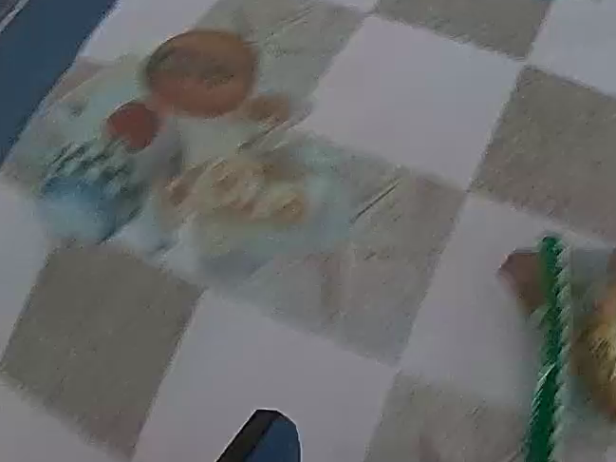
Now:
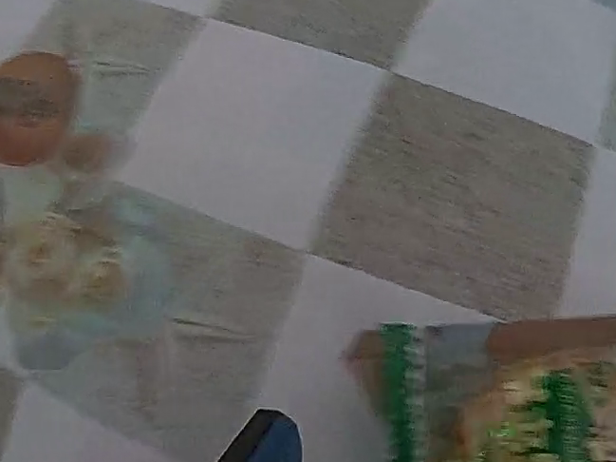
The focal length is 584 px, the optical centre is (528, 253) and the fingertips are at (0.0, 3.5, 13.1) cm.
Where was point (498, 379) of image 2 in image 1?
out of view
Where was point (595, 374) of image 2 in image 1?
out of view
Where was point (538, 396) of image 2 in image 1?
out of view
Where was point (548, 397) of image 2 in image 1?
out of view
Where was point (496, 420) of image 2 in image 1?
out of view
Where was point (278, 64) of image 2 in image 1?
[433, 52]
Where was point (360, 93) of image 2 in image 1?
[501, 78]
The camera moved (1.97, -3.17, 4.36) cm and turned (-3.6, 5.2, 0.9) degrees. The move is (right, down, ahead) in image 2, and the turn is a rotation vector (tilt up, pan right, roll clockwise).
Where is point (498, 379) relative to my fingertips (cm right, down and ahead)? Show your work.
In image 1: out of view, so can't triangulate
Depth by eye ≈ 12.5 cm
Right of the camera = (x - centre x) * depth / focal length = (498 - 528) * 12.5 / 584 = -0.6 cm
Down from the camera = (y - centre y) * depth / focal length = (379 - 253) * 12.5 / 584 = 2.7 cm
From the fingertips = (right, down, depth) - fingertips = (-0.6, 2.7, 12.5) - (0.0, 3.5, 13.1) = (-0.6, -0.8, -0.6) cm
If I closed now, would that point be between the fingertips? yes
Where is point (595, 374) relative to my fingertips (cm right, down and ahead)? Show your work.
In image 1: out of view, so can't triangulate
Depth by eye ≈ 13.0 cm
Right of the camera = (x - centre x) * depth / focal length = (595 - 528) * 13.0 / 584 = 1.5 cm
Down from the camera = (y - centre y) * depth / focal length = (374 - 253) * 13.0 / 584 = 2.7 cm
From the fingertips = (right, down, depth) - fingertips = (1.5, 2.7, 13.0) - (0.0, 3.5, 13.1) = (1.5, -0.8, -0.1) cm
If I closed now, would that point be between the fingertips? yes
